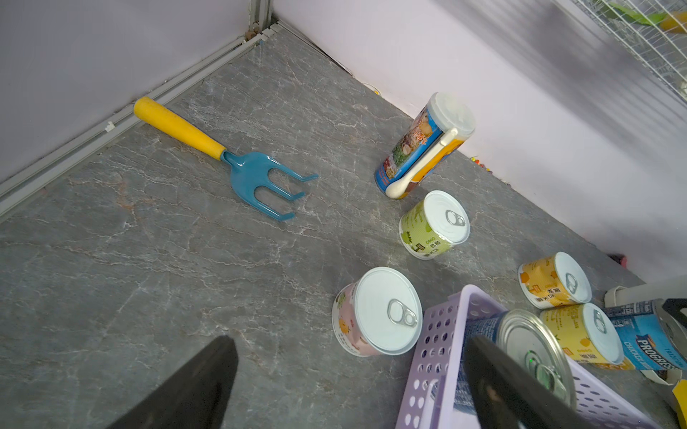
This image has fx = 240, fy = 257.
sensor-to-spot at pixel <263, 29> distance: 502 mm
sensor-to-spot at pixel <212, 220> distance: 267 mm
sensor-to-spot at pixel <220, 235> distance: 263 mm
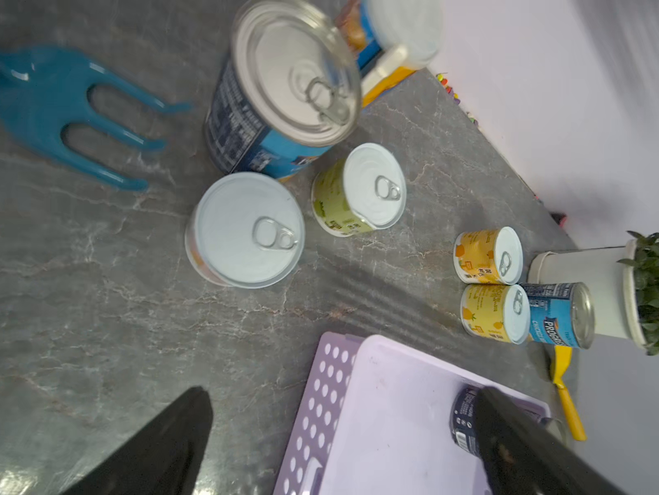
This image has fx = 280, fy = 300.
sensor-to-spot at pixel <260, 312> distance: 254 mm
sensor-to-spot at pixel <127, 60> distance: 215 mm
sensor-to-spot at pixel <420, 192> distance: 381 mm
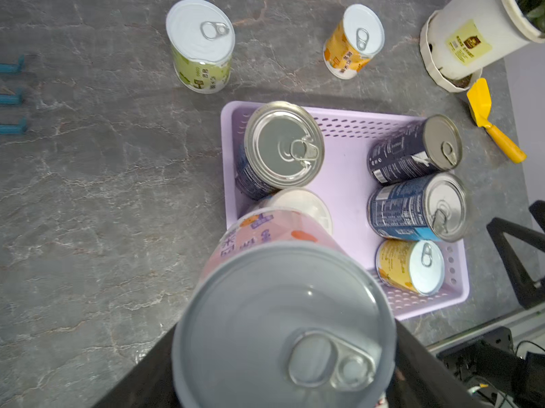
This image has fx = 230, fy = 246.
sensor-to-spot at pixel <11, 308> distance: 253 mm
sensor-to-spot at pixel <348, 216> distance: 371 mm
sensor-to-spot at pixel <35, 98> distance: 272 mm
